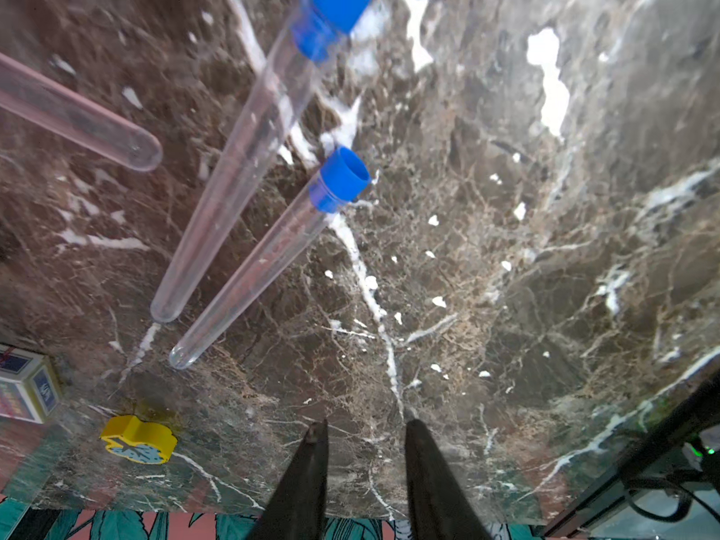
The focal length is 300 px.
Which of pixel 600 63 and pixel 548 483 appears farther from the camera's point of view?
pixel 548 483

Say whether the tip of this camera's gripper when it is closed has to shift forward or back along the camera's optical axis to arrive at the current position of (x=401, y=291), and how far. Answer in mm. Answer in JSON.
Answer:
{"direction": "forward", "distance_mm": 53}

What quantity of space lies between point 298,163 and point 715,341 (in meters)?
0.23

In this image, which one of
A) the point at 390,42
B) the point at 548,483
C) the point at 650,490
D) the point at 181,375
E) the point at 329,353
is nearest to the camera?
the point at 390,42

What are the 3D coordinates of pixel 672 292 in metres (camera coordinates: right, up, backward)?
(0.147, -0.010, -0.141)

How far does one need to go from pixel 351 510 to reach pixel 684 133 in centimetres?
44.1

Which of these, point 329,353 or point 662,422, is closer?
point 329,353

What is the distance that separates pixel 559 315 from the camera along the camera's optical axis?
15.4 cm

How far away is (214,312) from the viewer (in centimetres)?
16.0

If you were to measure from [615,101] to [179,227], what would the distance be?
6.61 inches

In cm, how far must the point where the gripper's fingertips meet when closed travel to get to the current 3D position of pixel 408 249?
7.1

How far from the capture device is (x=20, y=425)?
27.1cm

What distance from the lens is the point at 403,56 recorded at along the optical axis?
0.295 feet

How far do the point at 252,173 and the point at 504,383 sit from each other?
7.32 inches

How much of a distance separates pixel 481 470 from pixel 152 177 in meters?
0.33

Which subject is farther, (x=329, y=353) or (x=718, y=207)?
(x=329, y=353)

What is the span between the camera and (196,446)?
28.1 centimetres

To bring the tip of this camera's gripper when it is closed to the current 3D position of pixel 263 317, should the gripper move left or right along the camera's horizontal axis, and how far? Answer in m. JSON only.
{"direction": "left", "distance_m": 0.054}

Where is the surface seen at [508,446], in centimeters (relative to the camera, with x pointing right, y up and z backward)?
(12.2, -13.5, -25.1)

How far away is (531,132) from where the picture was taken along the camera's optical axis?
0.10 metres

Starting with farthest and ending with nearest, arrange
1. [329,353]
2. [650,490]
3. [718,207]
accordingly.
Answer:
[650,490] → [329,353] → [718,207]

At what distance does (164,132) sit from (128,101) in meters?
0.01

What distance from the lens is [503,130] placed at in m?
0.10

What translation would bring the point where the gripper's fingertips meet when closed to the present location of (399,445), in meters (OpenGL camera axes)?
(0.032, -0.091, -0.163)

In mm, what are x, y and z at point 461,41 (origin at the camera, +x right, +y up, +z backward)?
(30, 63, -87)

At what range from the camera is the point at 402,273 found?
0.14 metres

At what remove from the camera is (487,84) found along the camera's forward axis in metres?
0.09
